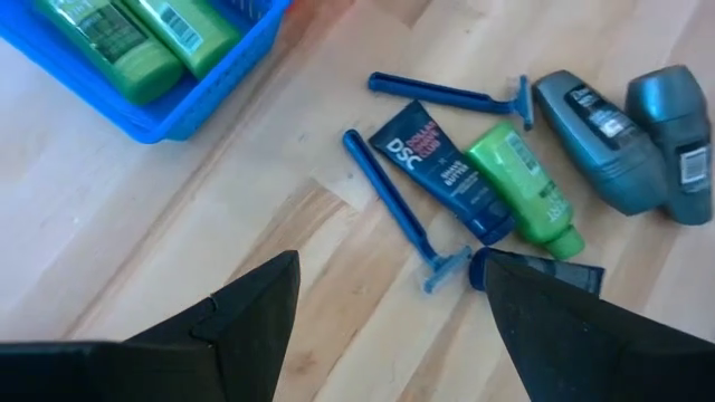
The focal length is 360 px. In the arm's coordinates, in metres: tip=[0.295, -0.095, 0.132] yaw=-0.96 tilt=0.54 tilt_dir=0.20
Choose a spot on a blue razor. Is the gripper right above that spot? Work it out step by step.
Blue razor: at (383, 83)
Spot straight below the gripper: (331, 261)
Gap right in the image: about 0.032 m
Gap up in the image: about 0.117 m
Image right, in the arm's axes = (cos(yaw), sin(yaw)) = (cos(-0.96), sin(-0.96)) = (0.574, -0.819)
Image up, in the arm's axes = (-sin(yaw), cos(yaw)) = (0.819, 0.574)
Move = gap right * image right + gap up * image up = 0.032 * (0.574, -0.819) + 0.117 * (0.819, 0.574) = (0.114, 0.041) m
Target = tip + move = (0.295, -0.095) + (0.114, 0.041) = (0.409, -0.054) m
Distance to move = sqrt(0.114^2 + 0.041^2) = 0.121 m
Lined up (within 0.02 m)? 0.121 >= 0.02, so no
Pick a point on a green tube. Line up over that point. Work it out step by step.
Green tube: at (499, 154)
Spot straight below the gripper: (331, 261)
Gap right in the image: about 0.102 m
Gap up in the image: about 0.067 m
Image right, in the arm's axes = (cos(yaw), sin(yaw)) = (cos(-0.96), sin(-0.96)) = (0.574, -0.819)
Image up, in the arm's axes = (-sin(yaw), cos(yaw)) = (0.819, 0.574)
Move = gap right * image right + gap up * image up = 0.102 * (0.574, -0.819) + 0.067 * (0.819, 0.574) = (0.113, -0.045) m
Target = tip + move = (0.295, -0.095) + (0.113, -0.045) = (0.408, -0.140) m
Distance to move = sqrt(0.113^2 + (-0.045)^2) = 0.122 m
Lined up to begin with (within 0.02 m)? 0.122 >= 0.02, so no
